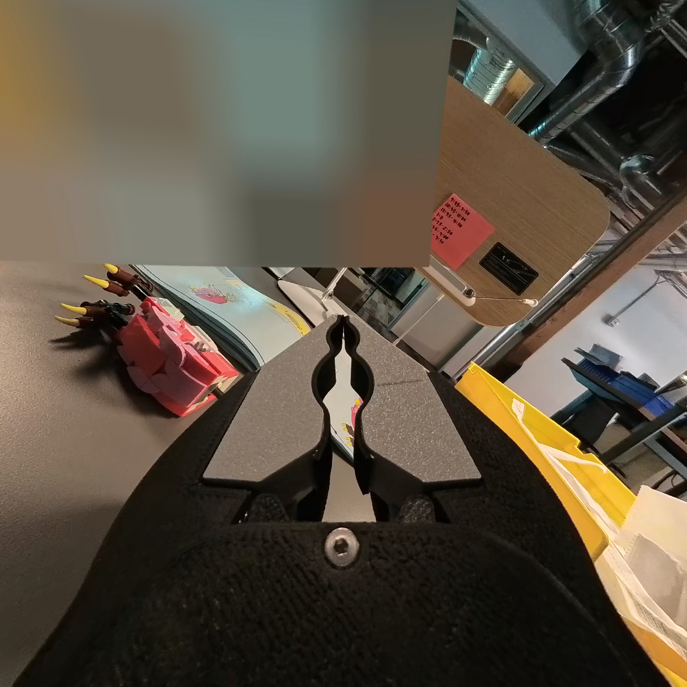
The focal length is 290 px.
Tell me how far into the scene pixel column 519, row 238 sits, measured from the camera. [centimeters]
39.8 centimeters.
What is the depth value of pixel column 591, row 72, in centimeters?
219.8 centimeters.
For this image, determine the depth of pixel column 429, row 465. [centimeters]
6.7 centimeters.
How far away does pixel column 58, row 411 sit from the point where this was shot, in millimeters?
129 millimeters.
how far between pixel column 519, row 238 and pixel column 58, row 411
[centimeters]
48.5 centimeters.
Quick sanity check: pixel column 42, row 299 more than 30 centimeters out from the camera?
No.
